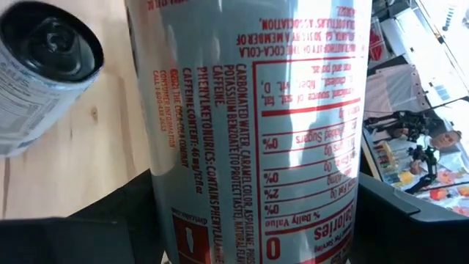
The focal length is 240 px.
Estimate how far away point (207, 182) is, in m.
0.060
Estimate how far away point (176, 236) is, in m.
0.069
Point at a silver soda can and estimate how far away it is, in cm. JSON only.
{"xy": [251, 64], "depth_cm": 5.4}
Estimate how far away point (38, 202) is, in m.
0.232
